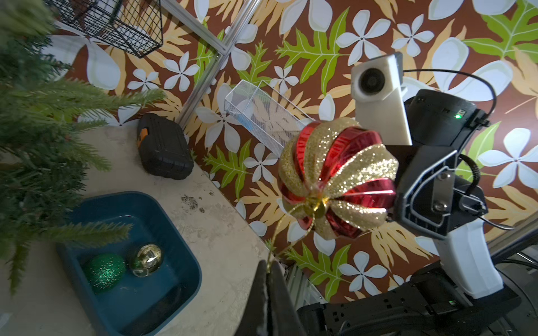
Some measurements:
Could you tell me whether the ball would fit into a gap 3.9 cm wide?
[A] Yes
[B] No
B

Distance of the green glitter ornament from the lens?
[A] 29.1 cm
[B] 17.2 cm
A

Next, the distance between the ball @ (338, 177) and the green glitter ornament @ (105, 272).
[A] 96.0 cm
[B] 37.8 cm
[C] 152.9 cm
[D] 60.2 cm
B

